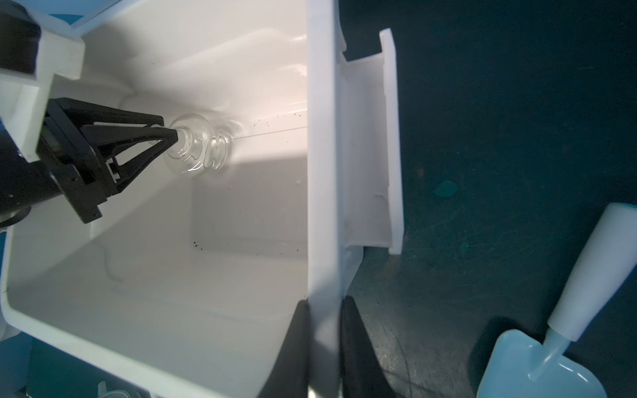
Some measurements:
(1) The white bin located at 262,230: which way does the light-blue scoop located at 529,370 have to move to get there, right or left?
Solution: left
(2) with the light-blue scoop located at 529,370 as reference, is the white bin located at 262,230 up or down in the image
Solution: up
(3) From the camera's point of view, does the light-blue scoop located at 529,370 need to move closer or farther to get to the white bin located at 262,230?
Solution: farther
